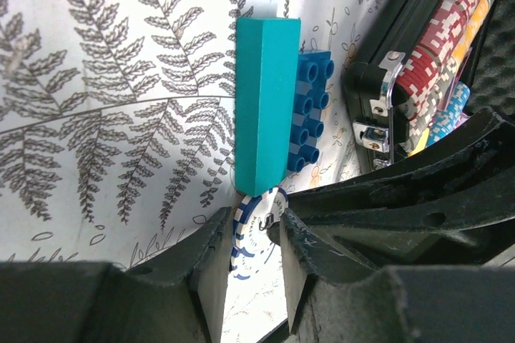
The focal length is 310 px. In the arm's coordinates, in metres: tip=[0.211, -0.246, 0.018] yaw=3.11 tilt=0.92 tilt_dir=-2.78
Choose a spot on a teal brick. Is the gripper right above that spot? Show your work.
Teal brick: at (266, 36)
Where the gripper would land: (249, 211)
Error right in the picture ~ 0.007 m
Error up in the picture ~ 0.078 m
Picture right, in the arm's axes = (cos(yaw), sin(yaw)) = (cos(3.11), sin(3.11)) = (-1.000, 0.032)
Picture up, in the arm's axes = (-sin(yaw), cos(yaw)) = (-0.032, -1.000)
Move = error right * picture right + error up * picture up = 0.007 * (-1.000, 0.032) + 0.078 * (-0.032, -1.000) = (-0.009, -0.078) m
New position = tip + move = (0.211, -0.246) + (-0.009, -0.078) = (0.202, -0.324) m
Length of the move = sqrt((-0.009)**2 + (-0.078)**2) = 0.079 m
Lined up (within 0.02 m)? 0.079 >= 0.02, so no
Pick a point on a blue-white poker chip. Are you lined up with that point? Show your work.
Blue-white poker chip: at (262, 209)
Where the gripper would land: (249, 211)
Error right in the picture ~ 0.007 m
Error up in the picture ~ -0.002 m
Picture right, in the arm's axes = (cos(yaw), sin(yaw)) = (cos(3.11), sin(3.11)) = (-1.000, 0.032)
Picture up, in the arm's axes = (-sin(yaw), cos(yaw)) = (-0.032, -1.000)
Move = error right * picture right + error up * picture up = 0.007 * (-1.000, 0.032) + (-0.002) * (-0.032, -1.000) = (-0.007, 0.002) m
New position = tip + move = (0.211, -0.246) + (-0.007, 0.002) = (0.204, -0.244) m
Length of the move = sqrt((-0.007)**2 + 0.002**2) = 0.007 m
Lined up (within 0.02 m)? 0.007 < 0.02, so yes
